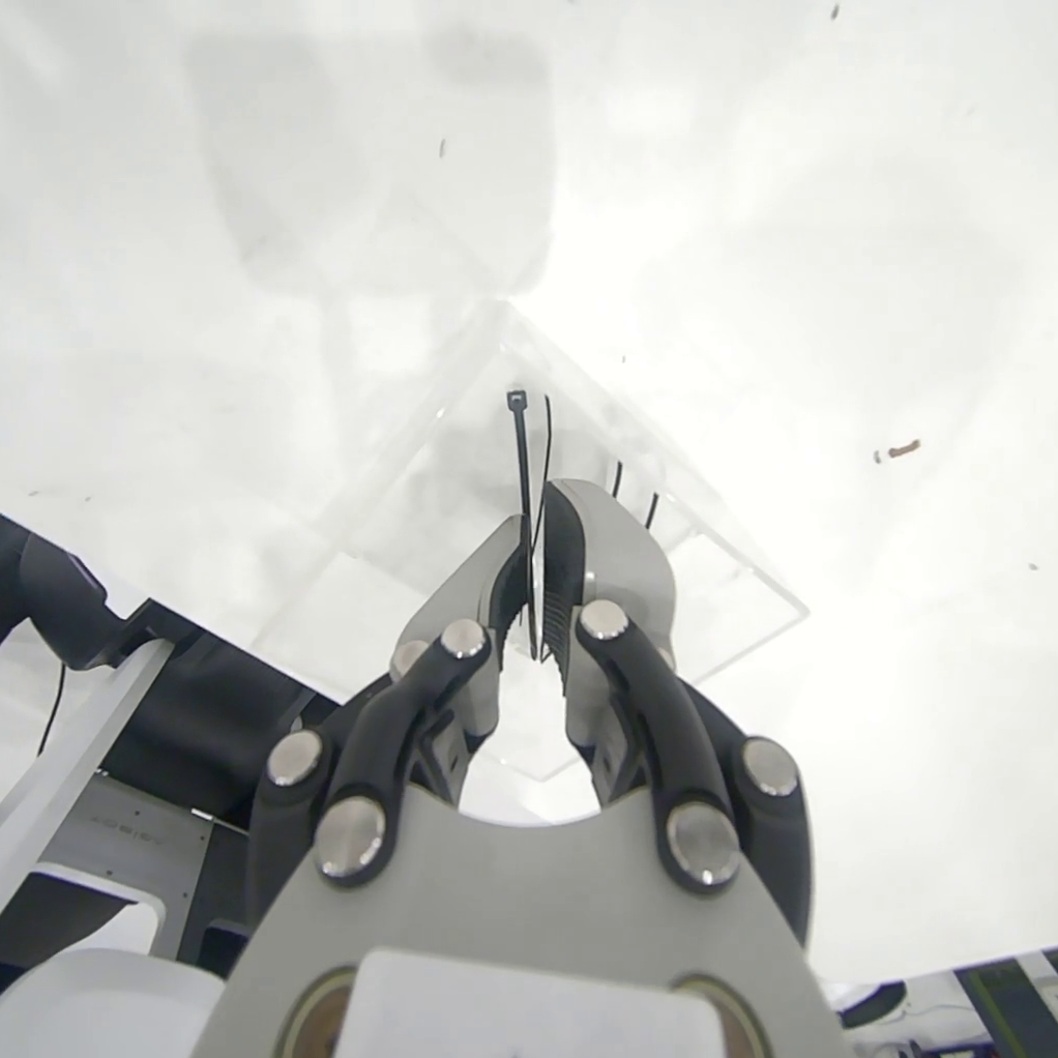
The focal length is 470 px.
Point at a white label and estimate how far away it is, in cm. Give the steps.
Position in the image: (429, 1023)
Opposite edges: (345, 1021), (718, 1021)
Size in the image = 718 - 345 = 373 px
Physical size ≈ 3.5 cm
Distance = focal length * physical size / size in the image = 470 * 3.5 / 373 = 4.4 cm
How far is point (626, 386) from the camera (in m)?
0.12
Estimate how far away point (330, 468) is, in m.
0.13
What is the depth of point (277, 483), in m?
0.13
